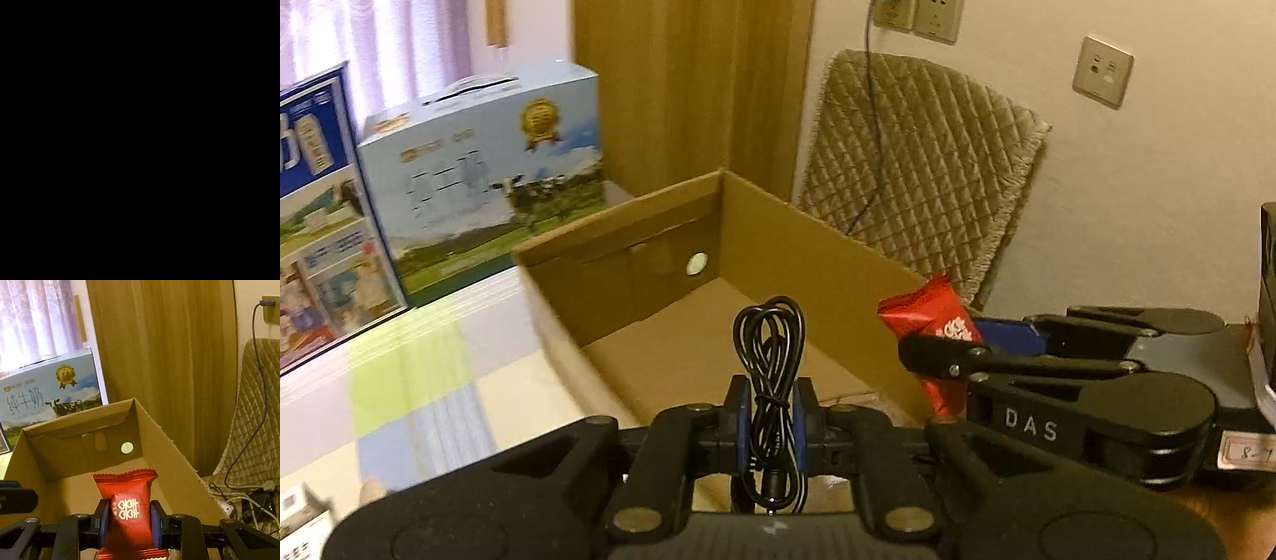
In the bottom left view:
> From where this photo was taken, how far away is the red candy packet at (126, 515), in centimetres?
11.4 centimetres
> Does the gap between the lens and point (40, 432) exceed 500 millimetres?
No
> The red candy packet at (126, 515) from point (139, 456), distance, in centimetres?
34.0 centimetres
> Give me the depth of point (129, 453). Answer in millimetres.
444 millimetres
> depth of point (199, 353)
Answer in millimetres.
735 millimetres
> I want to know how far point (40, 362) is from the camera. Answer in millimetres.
528 millimetres
